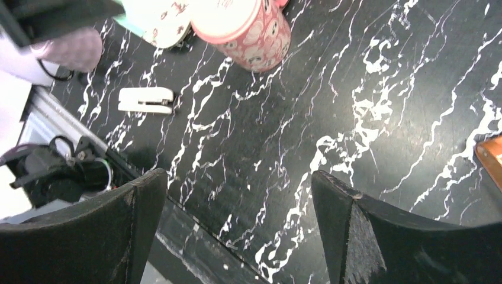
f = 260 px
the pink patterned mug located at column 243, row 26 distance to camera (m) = 0.254
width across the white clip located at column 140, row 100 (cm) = 4.0
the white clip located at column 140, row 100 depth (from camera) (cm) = 42.5
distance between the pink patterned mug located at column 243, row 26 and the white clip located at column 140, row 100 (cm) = 24.9
